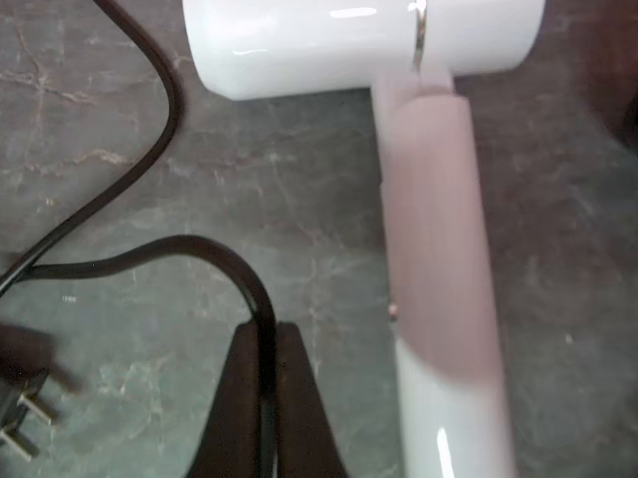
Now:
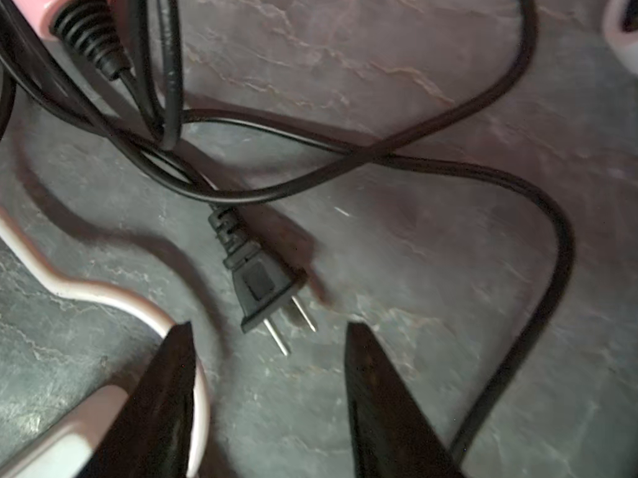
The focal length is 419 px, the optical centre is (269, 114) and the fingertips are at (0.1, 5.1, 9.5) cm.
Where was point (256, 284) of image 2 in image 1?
out of view
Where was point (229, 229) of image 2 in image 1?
out of view
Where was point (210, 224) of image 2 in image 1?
out of view
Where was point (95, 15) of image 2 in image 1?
out of view
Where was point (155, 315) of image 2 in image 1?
out of view
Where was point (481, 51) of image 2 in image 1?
[146, 112]
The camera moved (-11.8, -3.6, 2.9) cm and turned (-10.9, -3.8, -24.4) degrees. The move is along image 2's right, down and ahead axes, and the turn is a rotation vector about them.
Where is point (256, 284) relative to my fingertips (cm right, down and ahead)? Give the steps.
In image 1: out of view, so can't triangulate
Depth ≈ 15.1 cm
Right of the camera ≈ -0.5 cm
Down from the camera ≈ 5.7 cm
From the fingertips = (right, down, depth) − fingertips = (-0.5, 5.7, 15.1) − (0.1, 5.1, 9.5) = (-0.6, 0.6, 5.6) cm
If I closed now, would that point be between the fingertips? no
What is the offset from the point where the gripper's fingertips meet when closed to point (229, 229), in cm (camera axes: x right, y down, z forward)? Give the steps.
In image 1: out of view, so can't triangulate
Depth ≈ 15.9 cm
Right of the camera ≈ -1.5 cm
Down from the camera ≈ 4.1 cm
From the fingertips = (right, down, depth) − fingertips = (-1.5, 4.1, 15.9) − (0.1, 5.1, 9.5) = (-1.6, -1.0, 6.4) cm
If I closed now, would that point be between the fingertips? no
